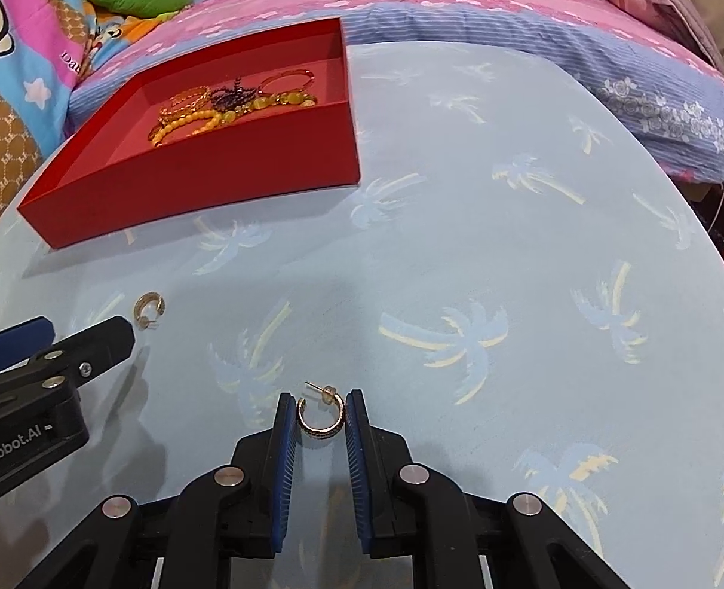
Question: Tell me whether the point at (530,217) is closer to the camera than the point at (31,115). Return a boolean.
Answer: True

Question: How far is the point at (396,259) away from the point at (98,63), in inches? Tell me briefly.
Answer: Just about 29.1 inches.

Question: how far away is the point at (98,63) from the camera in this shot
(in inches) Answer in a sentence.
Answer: That's 18.6 inches.

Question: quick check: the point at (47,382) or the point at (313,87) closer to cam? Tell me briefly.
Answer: The point at (47,382), it seems.

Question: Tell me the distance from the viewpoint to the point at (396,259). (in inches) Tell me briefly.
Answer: 6.6 inches.

